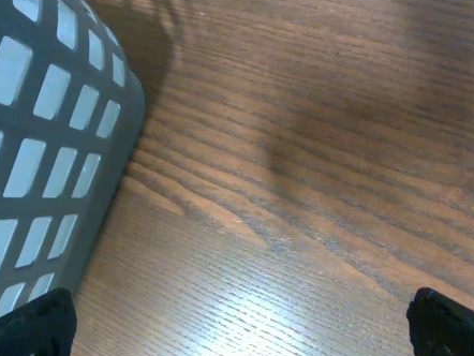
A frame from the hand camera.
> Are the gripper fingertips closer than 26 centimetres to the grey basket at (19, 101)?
yes
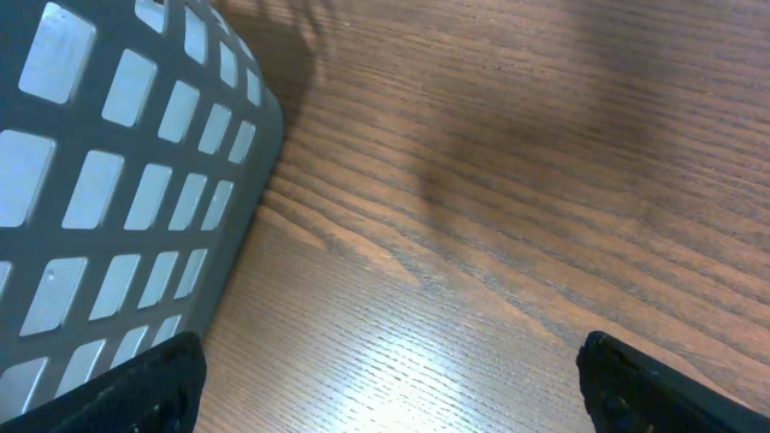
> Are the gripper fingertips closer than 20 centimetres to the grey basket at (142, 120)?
yes
